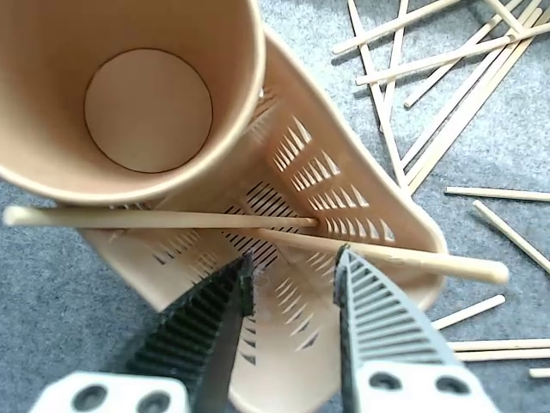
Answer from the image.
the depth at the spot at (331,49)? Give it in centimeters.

It's 27.4 centimeters away.

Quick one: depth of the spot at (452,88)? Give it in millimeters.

Its depth is about 273 millimeters.

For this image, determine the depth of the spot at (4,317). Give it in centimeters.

25.9 centimeters from the camera.

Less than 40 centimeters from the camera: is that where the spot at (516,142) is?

yes

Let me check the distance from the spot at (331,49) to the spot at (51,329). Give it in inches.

Straight line: 10.6 inches.

